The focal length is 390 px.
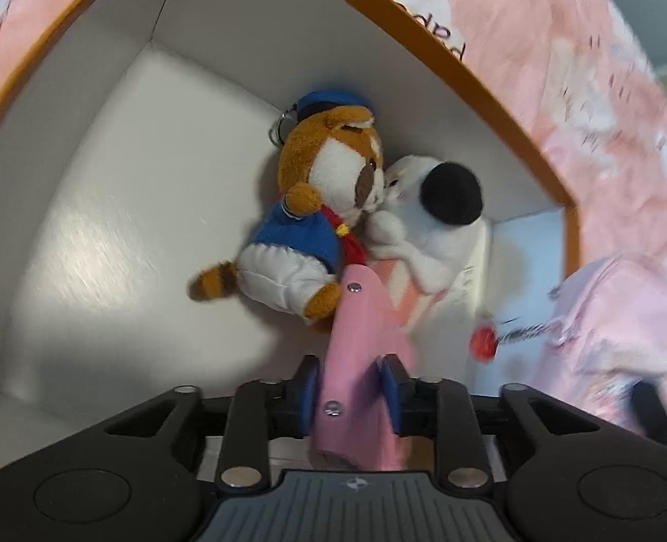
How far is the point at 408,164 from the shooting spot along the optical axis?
210 mm

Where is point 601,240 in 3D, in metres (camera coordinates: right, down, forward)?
(0.277, -0.032, 0.329)

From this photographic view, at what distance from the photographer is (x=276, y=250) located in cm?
17.8

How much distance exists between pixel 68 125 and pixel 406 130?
181mm

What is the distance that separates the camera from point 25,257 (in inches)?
5.52

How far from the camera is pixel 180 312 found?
0.186 meters

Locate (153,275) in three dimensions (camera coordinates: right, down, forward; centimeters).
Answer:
(-9.1, 0.2, 18.0)

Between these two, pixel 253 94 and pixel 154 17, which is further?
pixel 253 94

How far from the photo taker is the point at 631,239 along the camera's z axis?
0.424 m

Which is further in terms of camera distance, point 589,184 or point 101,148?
point 589,184

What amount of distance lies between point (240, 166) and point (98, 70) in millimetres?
99

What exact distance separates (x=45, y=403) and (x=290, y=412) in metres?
0.141

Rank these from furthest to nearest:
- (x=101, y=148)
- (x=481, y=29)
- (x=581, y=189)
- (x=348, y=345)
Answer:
(x=581, y=189) > (x=481, y=29) > (x=101, y=148) > (x=348, y=345)

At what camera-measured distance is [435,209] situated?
188 mm

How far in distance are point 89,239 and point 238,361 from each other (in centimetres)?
10.1

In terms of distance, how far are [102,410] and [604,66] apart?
64.1cm

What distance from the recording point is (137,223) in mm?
176

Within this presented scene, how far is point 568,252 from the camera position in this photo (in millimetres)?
235

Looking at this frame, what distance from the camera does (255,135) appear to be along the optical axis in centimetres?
21.4

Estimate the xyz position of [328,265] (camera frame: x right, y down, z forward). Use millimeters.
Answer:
(-3, -3, 184)

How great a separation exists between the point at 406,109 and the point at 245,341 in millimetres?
155

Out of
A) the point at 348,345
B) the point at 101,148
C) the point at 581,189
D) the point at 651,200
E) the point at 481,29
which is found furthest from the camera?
the point at 651,200

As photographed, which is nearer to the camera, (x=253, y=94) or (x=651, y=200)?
(x=253, y=94)
